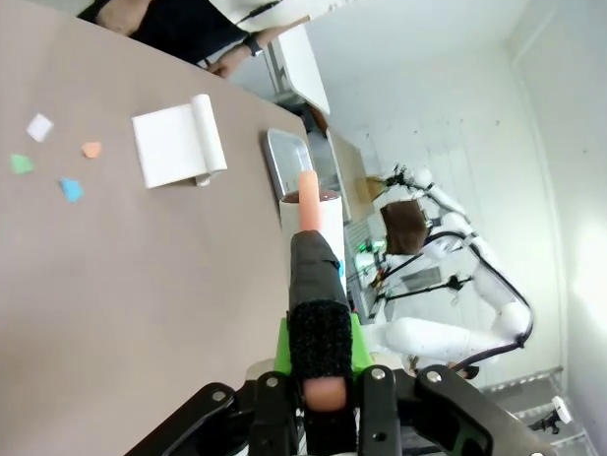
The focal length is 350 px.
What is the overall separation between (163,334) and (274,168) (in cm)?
52.8

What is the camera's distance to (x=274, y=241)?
790mm

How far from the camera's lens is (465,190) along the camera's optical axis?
148.97 inches

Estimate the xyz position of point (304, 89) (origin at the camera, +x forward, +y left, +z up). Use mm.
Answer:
(1472, -2, 606)

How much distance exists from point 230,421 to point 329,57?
4.05 metres

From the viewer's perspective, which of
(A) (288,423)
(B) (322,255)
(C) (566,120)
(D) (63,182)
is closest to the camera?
(A) (288,423)

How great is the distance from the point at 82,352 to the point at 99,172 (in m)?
0.20

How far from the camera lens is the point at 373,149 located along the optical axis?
418.3 centimetres

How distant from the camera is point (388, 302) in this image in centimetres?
276.8

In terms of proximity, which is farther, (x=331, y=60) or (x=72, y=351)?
(x=331, y=60)

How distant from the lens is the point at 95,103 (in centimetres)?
37.6

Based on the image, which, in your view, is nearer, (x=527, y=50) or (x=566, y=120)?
(x=566, y=120)

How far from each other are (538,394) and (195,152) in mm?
4547

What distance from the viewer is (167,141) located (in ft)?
1.48

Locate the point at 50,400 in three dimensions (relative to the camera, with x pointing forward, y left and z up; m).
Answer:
(0.238, 0.233, -0.153)

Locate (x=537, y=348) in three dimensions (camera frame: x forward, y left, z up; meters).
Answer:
(3.532, -2.883, -1.444)

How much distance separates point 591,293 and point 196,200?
3572mm

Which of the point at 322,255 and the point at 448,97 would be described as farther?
the point at 448,97

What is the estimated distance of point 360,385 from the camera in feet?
0.35

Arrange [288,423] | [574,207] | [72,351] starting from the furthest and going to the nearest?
[574,207]
[72,351]
[288,423]

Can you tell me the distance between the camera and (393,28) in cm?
309.7

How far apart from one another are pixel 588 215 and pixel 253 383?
11.317ft

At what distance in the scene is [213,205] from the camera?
59.4 cm
